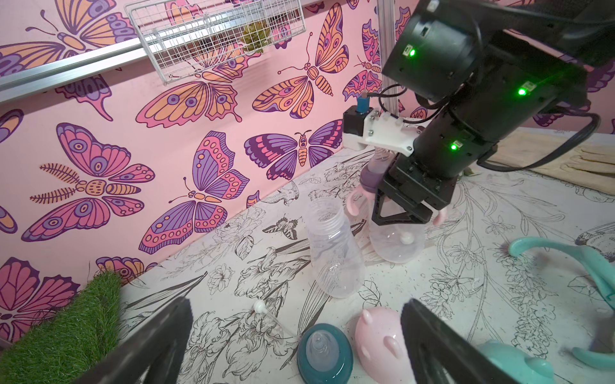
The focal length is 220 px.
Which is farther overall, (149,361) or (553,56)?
(553,56)

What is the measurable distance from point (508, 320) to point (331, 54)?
66.8cm

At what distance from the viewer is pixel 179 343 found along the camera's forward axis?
0.281 feet

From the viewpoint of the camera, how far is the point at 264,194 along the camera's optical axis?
25.92 inches

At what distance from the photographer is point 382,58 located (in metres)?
0.741

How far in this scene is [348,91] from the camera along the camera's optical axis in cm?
71.7

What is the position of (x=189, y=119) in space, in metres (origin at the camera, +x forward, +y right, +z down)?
(0.505, -0.252, -0.150)

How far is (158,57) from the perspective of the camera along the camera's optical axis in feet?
1.387

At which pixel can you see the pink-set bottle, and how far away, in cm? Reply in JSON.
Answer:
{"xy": [395, 244], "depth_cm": 32.6}

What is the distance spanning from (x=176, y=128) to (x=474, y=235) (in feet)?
2.010

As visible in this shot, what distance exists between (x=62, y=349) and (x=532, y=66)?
2.174 feet

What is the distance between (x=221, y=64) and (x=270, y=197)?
0.332 meters

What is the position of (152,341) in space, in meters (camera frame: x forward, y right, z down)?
(0.071, -0.047, 0.047)

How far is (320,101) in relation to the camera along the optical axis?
675mm

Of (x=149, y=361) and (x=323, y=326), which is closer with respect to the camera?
(x=149, y=361)

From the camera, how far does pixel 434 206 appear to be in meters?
0.231

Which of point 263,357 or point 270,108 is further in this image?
point 270,108

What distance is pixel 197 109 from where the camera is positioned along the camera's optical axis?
0.508 m
